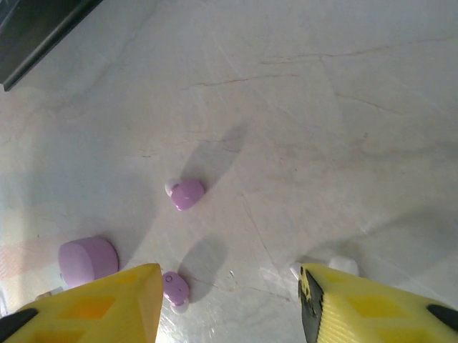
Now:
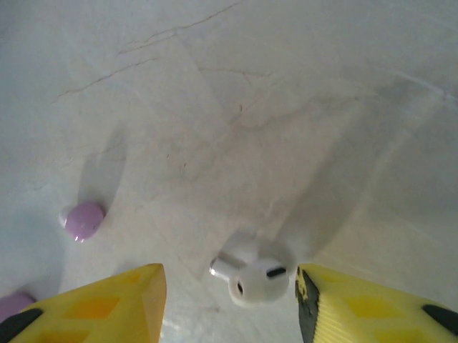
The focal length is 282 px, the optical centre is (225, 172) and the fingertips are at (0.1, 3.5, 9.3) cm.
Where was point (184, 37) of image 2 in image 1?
[327, 64]
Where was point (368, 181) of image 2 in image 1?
out of view
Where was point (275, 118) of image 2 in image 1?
[396, 151]
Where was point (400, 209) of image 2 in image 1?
out of view
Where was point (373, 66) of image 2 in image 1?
out of view
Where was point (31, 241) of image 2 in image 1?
[126, 198]
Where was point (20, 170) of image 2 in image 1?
[134, 137]
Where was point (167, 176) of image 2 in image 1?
[276, 176]
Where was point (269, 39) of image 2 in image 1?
[411, 84]
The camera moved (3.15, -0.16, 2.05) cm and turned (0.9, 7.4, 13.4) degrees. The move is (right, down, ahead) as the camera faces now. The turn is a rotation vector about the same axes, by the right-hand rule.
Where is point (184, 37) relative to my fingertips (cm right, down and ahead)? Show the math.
Match in image 1: (327, 64)
Lens distortion: small
Without the rotation = (327, 64) rotated by (-0.9, -7.4, -13.4) degrees = (261, 57)
Shift in x = 261 - 184 = 77 px
Pixels from centre = 261 - 225 = 36 px
Depth = (focal length · move right - pixels from centre · move ahead) / shift = (282 · 3.15 - 36 · 2.05) / 77 = (888.3 - 73.8) / 77 = 814.5 / 77 = 10.6 cm
Right of the camera = (x - centre x) · depth / focal length = (184 - 225) · 10.6 / 282 = -1.5 cm
Down from the camera = (y - centre y) · depth / focal length = (37 - 172) · 10.6 / 282 = -5.1 cm
Offset = (right, down, depth) - fingertips = (-1.5, -5.1, 10.6) - (0.1, 3.5, 9.3) = (-1.6, -8.6, 1.3) cm
Between the fingers? no
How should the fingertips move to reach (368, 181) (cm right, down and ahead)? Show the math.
Match in image 1: out of view, so can't triangulate
Estimated depth ≈ 8.6 cm
Right of the camera = (x - centre x) · depth / focal length = (368 - 225) · 8.6 / 282 = 4.4 cm
Down from the camera = (y - centre y) · depth / focal length = (181 - 172) · 8.6 / 282 = 0.3 cm
Offset = (right, down, depth) - fingertips = (4.4, 0.3, 8.6) - (0.1, 3.5, 9.3) = (4.3, -3.2, -0.7) cm
Between the fingers? no
